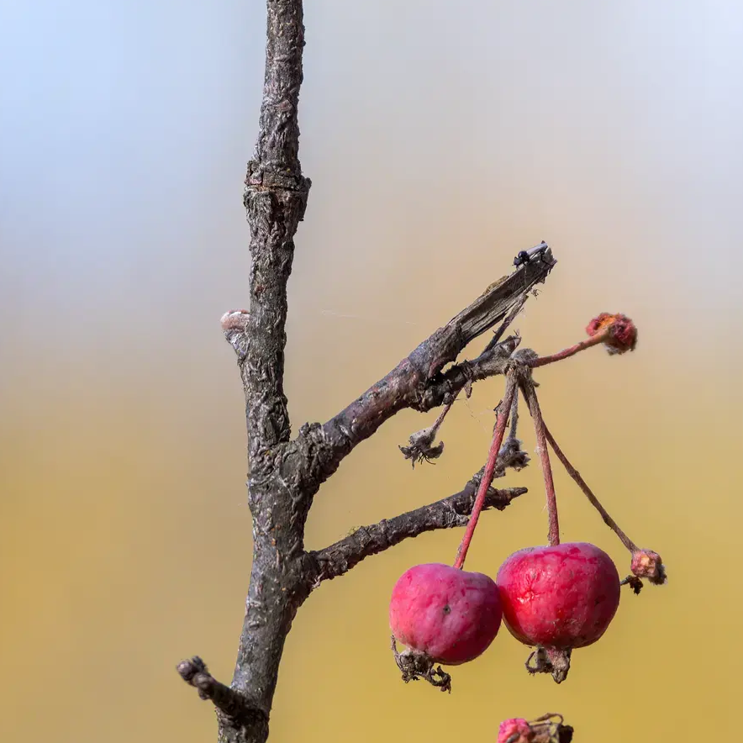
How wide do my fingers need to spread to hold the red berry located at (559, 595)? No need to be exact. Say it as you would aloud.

One centimetre

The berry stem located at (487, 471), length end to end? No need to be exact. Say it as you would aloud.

Two centimetres

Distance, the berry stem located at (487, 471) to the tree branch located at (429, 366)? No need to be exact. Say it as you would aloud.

One centimetre

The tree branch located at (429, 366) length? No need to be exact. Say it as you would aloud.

Three centimetres

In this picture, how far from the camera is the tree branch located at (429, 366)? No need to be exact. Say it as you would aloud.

Fourteen centimetres

